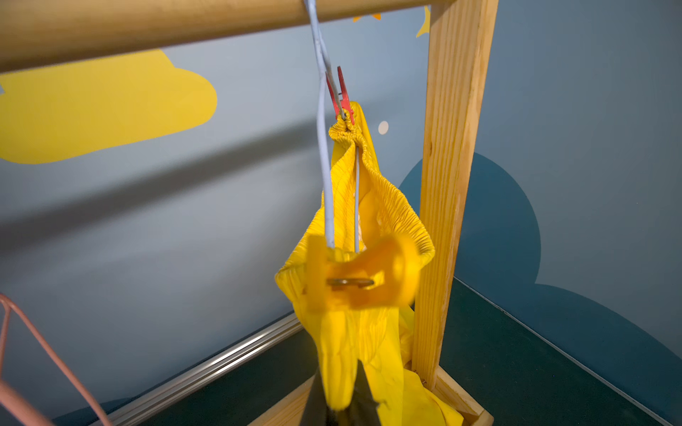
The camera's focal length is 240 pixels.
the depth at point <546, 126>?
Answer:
approx. 39.0 centimeters
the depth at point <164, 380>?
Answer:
approx. 49.2 centimeters
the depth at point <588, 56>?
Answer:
approx. 31.8 centimeters
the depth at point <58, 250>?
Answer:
approx. 32.2 centimeters
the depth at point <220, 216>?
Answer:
approx. 40.4 centimeters
